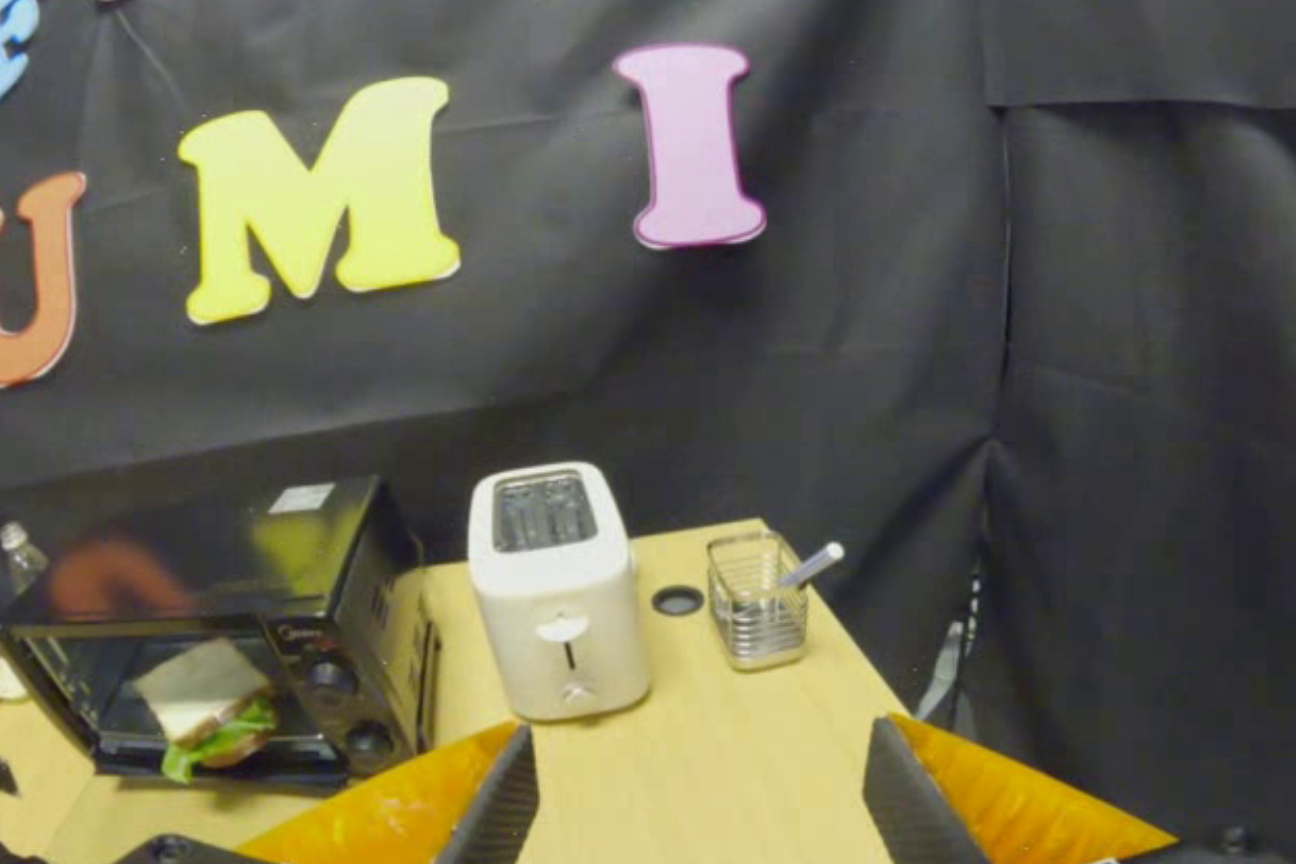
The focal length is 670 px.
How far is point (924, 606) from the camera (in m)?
1.093
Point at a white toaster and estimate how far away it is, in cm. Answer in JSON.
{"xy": [551, 538], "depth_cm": 50.8}
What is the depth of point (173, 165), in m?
0.561
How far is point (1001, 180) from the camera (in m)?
0.817
